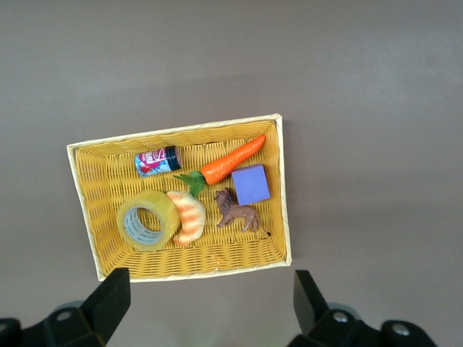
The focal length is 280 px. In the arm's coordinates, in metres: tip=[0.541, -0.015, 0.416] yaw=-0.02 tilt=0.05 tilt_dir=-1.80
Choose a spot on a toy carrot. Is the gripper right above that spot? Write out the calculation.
Toy carrot: at (214, 171)
Where the gripper would land: (227, 173)
Gap right in the picture ≈ -0.025 m
Gap up in the picture ≈ 0.004 m
Picture right, in the arm's axes = (cos(yaw), sin(yaw)) = (cos(-0.02), sin(-0.02)) = (1.000, -0.020)
Picture up, in the arm's axes = (-sin(yaw), cos(yaw)) = (0.020, 1.000)
Move = gap right · picture right + gap up · picture up = -0.025 · (1.000, -0.020) + 0.004 · (0.020, 1.000) = (-0.025, 0.005) m
New position = tip + move = (0.541, -0.015) + (-0.025, 0.005) = (0.516, -0.010) m
Length of the move = √((-0.025)² + 0.005²) = 0.025 m
Lined up (within 0.02 m)? 0.025 ≥ 0.02, so no
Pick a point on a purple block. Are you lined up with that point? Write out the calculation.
Purple block: at (249, 180)
Where the gripper would land: (227, 173)
Gap right in the picture ≈ 0.041 m
Gap up in the picture ≈ -0.010 m
Picture right, in the arm's axes = (cos(yaw), sin(yaw)) = (cos(-0.02), sin(-0.02)) = (1.000, -0.020)
Picture up, in the arm's axes = (-sin(yaw), cos(yaw)) = (0.020, 1.000)
Move = gap right · picture right + gap up · picture up = 0.041 · (1.000, -0.020) + (-0.010) · (0.020, 1.000) = (0.041, -0.011) m
New position = tip + move = (0.541, -0.015) + (0.041, -0.011) = (0.582, -0.026) m
Length of the move = √(0.041² + (-0.011)²) = 0.042 m
Lined up (within 0.02 m)? 0.042 ≥ 0.02, so no
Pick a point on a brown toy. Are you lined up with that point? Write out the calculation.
Brown toy: at (228, 206)
Where the gripper would land: (227, 173)
Gap right in the picture ≈ 0.001 m
Gap up in the picture ≈ -0.067 m
Picture right, in the arm's axes = (cos(yaw), sin(yaw)) = (cos(-0.02), sin(-0.02)) = (1.000, -0.020)
Picture up, in the arm's axes = (-sin(yaw), cos(yaw)) = (0.020, 1.000)
Move = gap right · picture right + gap up · picture up = 0.001 · (1.000, -0.020) + (-0.067) · (0.020, 1.000) = (0.000, -0.067) m
New position = tip + move = (0.541, -0.015) + (0.000, -0.067) = (0.541, -0.082) m
Length of the move = √(0.000² + (-0.067)²) = 0.067 m
Lined up (within 0.02 m)? 0.067 ≥ 0.02, so no
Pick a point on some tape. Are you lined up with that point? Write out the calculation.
Tape: at (135, 234)
Where the gripper would land: (227, 173)
Gap right in the picture ≈ -0.186 m
Gap up in the picture ≈ -0.122 m
Picture right, in the arm's axes = (cos(yaw), sin(yaw)) = (cos(-0.02), sin(-0.02)) = (1.000, -0.020)
Picture up, in the arm's axes = (-sin(yaw), cos(yaw)) = (0.020, 1.000)
Move = gap right · picture right + gap up · picture up = -0.186 · (1.000, -0.020) + (-0.122) · (0.020, 1.000) = (-0.188, -0.118) m
New position = tip + move = (0.541, -0.015) + (-0.188, -0.118) = (0.353, -0.133) m
Length of the move = √((-0.188)² + (-0.118)²) = 0.222 m
Lined up (within 0.02 m)? 0.222 ≥ 0.02, so no
